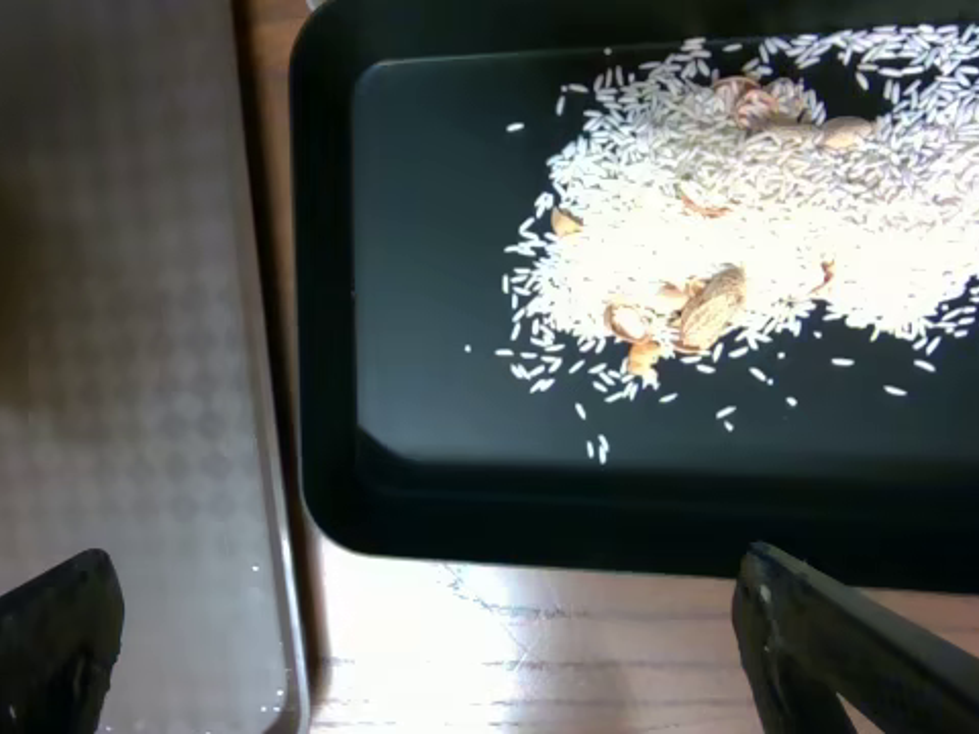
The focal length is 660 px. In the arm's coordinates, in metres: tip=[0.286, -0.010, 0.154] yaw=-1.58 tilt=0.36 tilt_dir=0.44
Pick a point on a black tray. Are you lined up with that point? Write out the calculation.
Black tray: pixel (902, 490)
Where the gripper would land: (484, 412)
Offset right in the picture: about 0.149 m
Offset up in the picture: about -0.023 m
Picture right, in the arm's axes = (cos(yaw), sin(yaw)) = (cos(-1.58), sin(-1.58)) = (-0.009, -1.000)
Picture up, in the arm's axes = (-sin(yaw), cos(yaw)) = (1.000, -0.009)
Move = offset right * picture right + offset up * picture up = 0.149 * (-0.009, -1.000) + (-0.023) * (1.000, -0.009) = (-0.024, -0.149) m
Target = tip + move = (0.286, -0.010) + (-0.024, -0.149) = (0.262, -0.159) m
Distance to move = sqrt((-0.024)^2 + (-0.149)^2) = 0.151 m
Lined up (within 0.02 m)? 0.151 >= 0.02, so no
